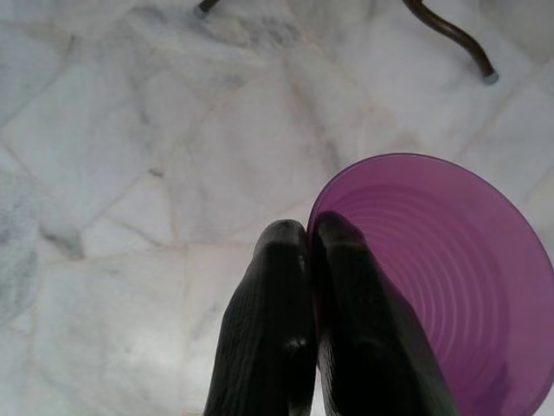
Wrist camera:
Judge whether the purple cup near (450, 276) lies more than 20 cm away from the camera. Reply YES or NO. NO
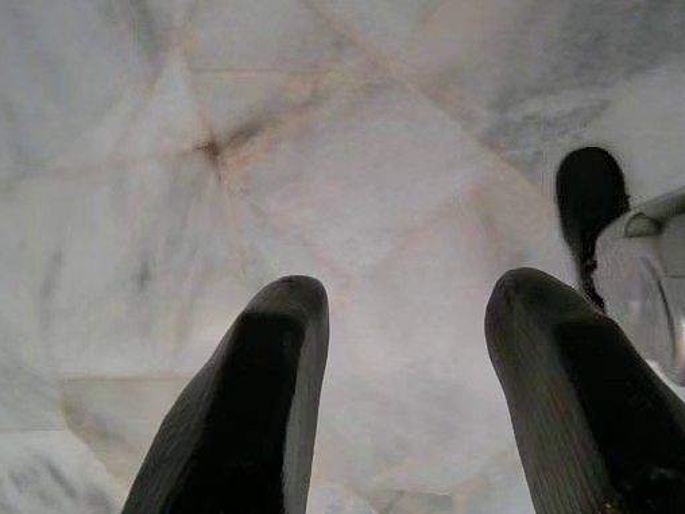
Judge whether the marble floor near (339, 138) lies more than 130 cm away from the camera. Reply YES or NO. NO
